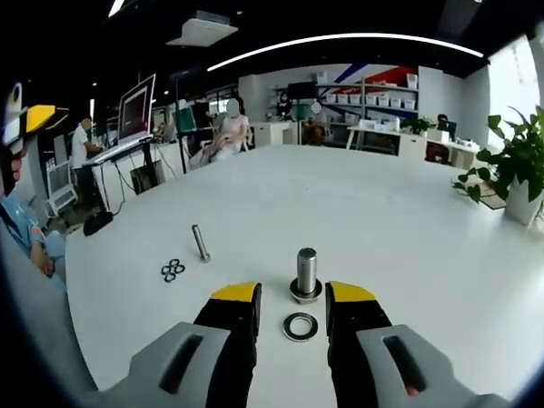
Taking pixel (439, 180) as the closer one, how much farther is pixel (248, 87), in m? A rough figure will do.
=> Behind pixel (439, 180), at a greater camera distance, sits pixel (248, 87), by 3.92 m.
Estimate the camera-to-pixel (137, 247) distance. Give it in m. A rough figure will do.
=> Relative to the camera, pixel (137, 247) sits at a depth of 0.29 m.
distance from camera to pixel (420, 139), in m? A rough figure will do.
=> Pixel (420, 139) lies at roughly 1.80 m from the camera.
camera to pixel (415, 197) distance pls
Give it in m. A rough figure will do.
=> Pixel (415, 197) appears at a camera distance of 0.43 m.
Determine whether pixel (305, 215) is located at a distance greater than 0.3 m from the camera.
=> Yes
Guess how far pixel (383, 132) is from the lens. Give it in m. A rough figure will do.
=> Pixel (383, 132) lies at roughly 2.05 m from the camera.
